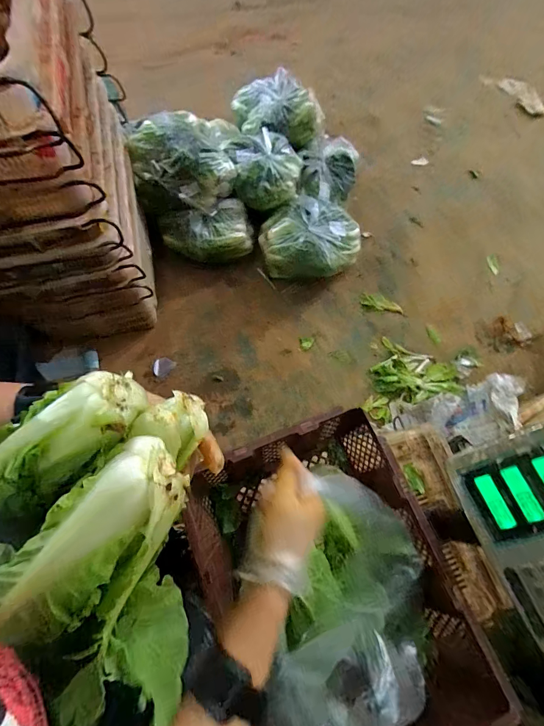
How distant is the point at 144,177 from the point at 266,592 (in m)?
1.334

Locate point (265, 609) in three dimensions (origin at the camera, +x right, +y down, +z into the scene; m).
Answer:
(-0.005, 0.208, 0.301)

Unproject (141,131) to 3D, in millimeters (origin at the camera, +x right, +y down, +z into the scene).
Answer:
(-454, -807, 1245)

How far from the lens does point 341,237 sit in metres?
1.345

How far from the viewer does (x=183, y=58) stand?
7.292 ft

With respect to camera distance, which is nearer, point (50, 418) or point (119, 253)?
point (50, 418)

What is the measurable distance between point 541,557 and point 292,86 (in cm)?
169.1

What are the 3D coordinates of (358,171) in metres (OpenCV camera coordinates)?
(0.414, -0.914, 1.702)

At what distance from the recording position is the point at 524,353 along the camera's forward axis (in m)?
1.391

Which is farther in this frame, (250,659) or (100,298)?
(100,298)

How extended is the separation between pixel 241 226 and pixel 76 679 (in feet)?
4.454

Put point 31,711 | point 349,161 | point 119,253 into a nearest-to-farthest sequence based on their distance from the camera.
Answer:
point 31,711
point 119,253
point 349,161

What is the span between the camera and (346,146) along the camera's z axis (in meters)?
1.429

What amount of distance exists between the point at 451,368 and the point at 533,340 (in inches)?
14.34

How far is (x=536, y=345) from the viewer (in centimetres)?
138.4

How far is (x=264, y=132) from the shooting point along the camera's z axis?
1463 mm

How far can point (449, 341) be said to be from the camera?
1410 mm

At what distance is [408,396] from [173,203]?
1126mm

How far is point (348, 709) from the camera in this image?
34.7 cm

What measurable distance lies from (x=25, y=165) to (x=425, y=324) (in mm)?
1338

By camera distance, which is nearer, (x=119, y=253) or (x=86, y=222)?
(x=86, y=222)

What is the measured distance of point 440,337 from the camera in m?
1.415

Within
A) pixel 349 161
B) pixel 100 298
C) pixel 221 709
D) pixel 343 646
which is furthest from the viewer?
pixel 349 161
